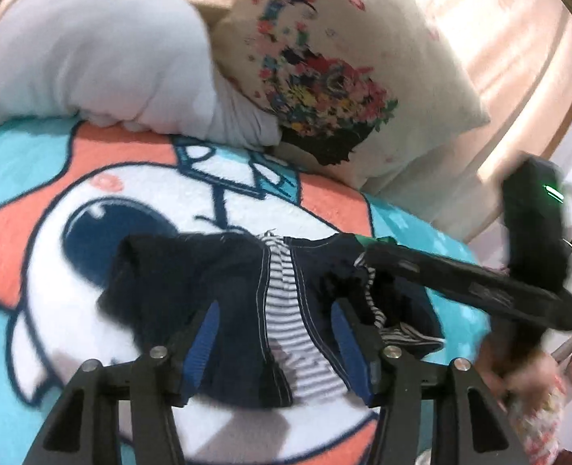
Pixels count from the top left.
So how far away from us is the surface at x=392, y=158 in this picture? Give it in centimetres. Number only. 32.4
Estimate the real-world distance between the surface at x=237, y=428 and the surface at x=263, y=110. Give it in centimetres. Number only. 30.4
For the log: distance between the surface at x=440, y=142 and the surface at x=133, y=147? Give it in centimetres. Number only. 40.7
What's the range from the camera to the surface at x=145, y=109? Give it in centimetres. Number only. 20.0
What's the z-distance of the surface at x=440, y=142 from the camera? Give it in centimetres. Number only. 30.5
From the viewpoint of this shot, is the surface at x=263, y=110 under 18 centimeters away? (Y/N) N.
